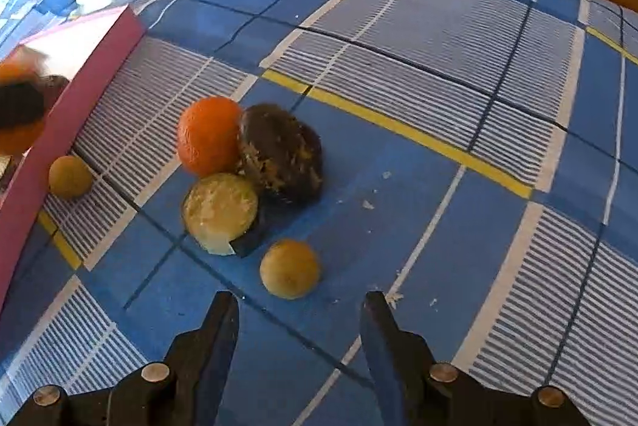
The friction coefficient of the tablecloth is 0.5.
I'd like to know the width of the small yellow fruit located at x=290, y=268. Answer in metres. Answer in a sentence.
The small yellow fruit located at x=290, y=268 measures 0.024 meters across.
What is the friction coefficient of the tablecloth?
The friction coefficient of the tablecloth is 0.5.
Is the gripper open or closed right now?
It is open.
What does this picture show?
A black gripper is over a blue patterned tablecloth with several pieces of fruit on it and a pink-sided box at the left.
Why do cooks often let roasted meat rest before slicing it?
Resting helps the meat keep more of its juices when it is cut.
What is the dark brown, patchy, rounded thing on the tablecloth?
It looks like a dark, overripe fruit with worn patches on its skin.
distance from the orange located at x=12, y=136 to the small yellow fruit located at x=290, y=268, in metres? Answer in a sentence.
The orange located at x=12, y=136 and the small yellow fruit located at x=290, y=268 sit about 0.119 meters from each other.
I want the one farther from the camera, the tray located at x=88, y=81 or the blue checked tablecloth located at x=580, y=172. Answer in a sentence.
In this photo, of the tray located at x=88, y=81 and the blue checked tablecloth located at x=580, y=172, the more distant one is the tray.
